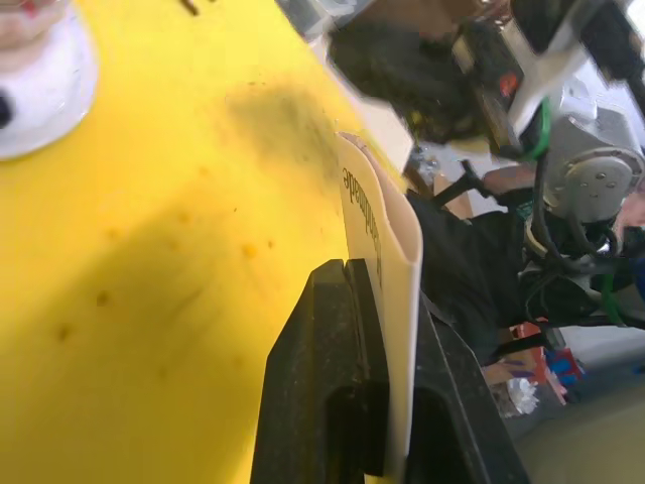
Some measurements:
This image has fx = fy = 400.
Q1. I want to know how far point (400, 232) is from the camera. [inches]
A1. Its depth is about 2.4 in.

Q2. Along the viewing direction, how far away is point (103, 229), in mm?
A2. Estimated at 129 mm.

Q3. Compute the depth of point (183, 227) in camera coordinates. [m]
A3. Somewhere near 0.156 m.

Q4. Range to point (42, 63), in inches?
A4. About 5.0 in from the camera.

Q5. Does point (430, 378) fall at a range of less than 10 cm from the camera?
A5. yes

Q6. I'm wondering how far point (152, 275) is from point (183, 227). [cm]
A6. I'd say 2.8 cm.

